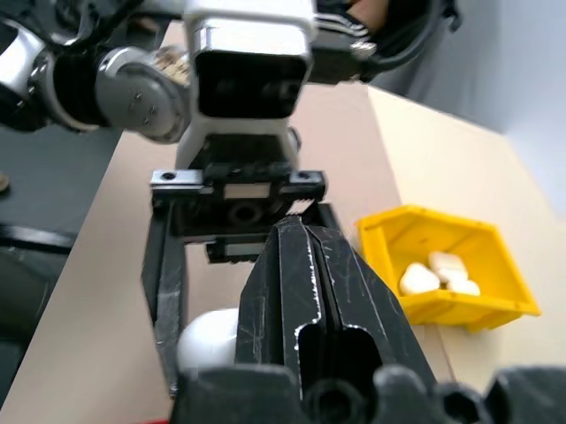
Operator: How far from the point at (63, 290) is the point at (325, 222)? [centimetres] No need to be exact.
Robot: roughly 24 cm
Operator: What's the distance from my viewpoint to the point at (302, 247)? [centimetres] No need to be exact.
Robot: roughly 7 cm
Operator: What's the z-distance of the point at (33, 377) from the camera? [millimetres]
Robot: roughly 242 mm
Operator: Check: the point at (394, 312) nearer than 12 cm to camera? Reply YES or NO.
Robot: YES
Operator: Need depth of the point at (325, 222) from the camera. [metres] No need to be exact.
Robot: roughly 0.15 m
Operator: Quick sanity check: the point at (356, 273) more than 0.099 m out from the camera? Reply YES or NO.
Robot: NO
